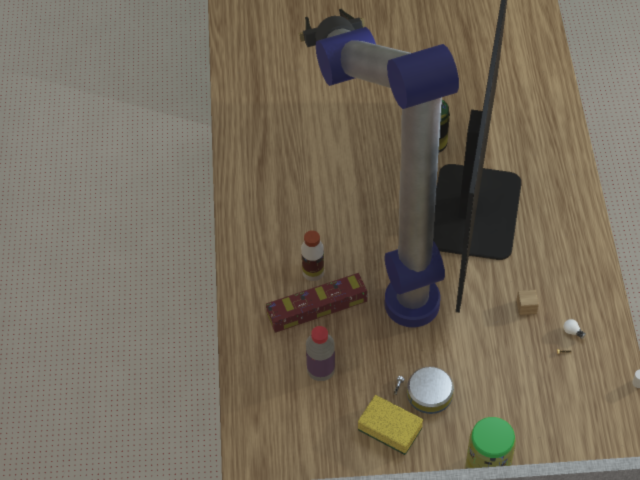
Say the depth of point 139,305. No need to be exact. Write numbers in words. Three hundred eighty-two centimetres
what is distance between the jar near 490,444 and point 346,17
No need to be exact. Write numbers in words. Eighty-three centimetres
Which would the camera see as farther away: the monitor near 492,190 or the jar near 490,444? The monitor
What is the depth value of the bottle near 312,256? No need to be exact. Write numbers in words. Two hundred sixty-six centimetres
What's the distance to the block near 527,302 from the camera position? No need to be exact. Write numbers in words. Two hundred sixty-five centimetres
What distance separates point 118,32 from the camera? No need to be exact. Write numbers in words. Four hundred forty-two centimetres
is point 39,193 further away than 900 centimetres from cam No
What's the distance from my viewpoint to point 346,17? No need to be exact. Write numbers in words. Two hundred sixty centimetres
